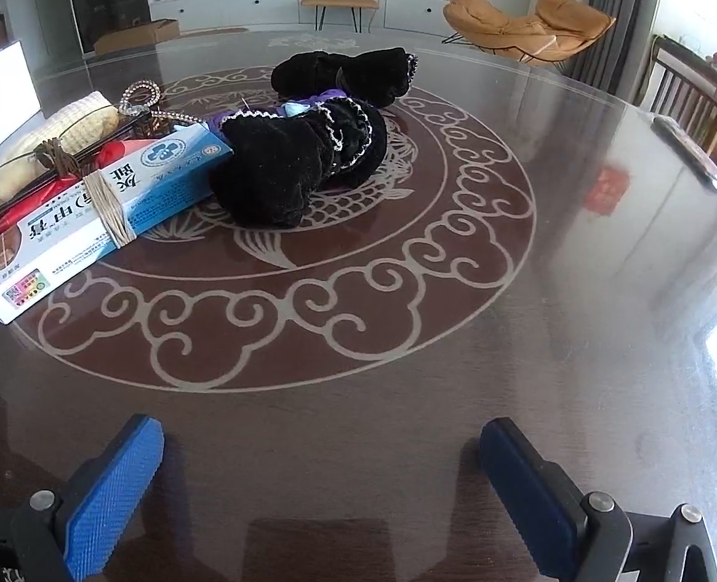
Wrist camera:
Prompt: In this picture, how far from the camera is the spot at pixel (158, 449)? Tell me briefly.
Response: Close to 9.7 cm.

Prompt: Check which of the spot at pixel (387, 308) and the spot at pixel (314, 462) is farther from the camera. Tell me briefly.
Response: That's the spot at pixel (387, 308).

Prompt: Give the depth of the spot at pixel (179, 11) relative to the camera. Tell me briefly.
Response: The camera is 206.5 cm from the spot at pixel (179, 11).

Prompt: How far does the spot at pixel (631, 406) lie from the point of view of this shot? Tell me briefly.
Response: 12.5 cm.

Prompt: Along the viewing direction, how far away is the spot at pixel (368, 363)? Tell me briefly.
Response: 13.0 cm from the camera.

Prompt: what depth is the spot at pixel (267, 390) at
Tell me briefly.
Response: The spot at pixel (267, 390) sits about 12.0 cm away.

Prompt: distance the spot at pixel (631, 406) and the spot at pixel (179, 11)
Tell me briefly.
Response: The distance is about 326.3 cm.

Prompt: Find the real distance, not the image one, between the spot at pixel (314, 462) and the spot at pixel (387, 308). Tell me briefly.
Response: Around 6.5 cm, point to point.

